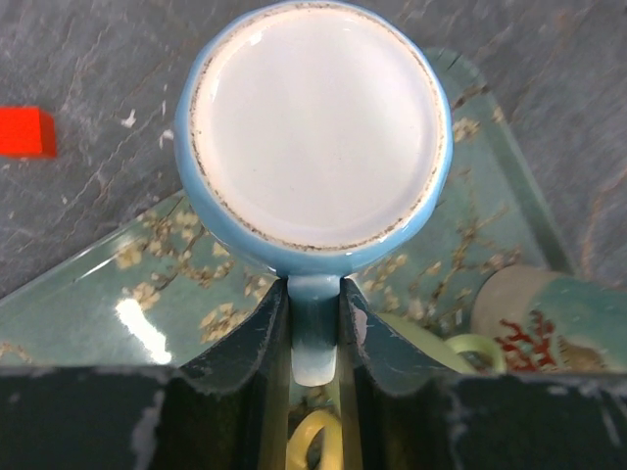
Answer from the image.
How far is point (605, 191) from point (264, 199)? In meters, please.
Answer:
0.379 m.
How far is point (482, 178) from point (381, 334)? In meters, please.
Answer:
0.274 m.
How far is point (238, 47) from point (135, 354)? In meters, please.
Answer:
0.223 m.
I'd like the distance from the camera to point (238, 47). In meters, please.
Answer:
0.115 m.
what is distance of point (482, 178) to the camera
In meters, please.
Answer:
0.332 m.
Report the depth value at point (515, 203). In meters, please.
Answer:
0.342 m.
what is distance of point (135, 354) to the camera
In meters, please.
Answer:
0.271 m.
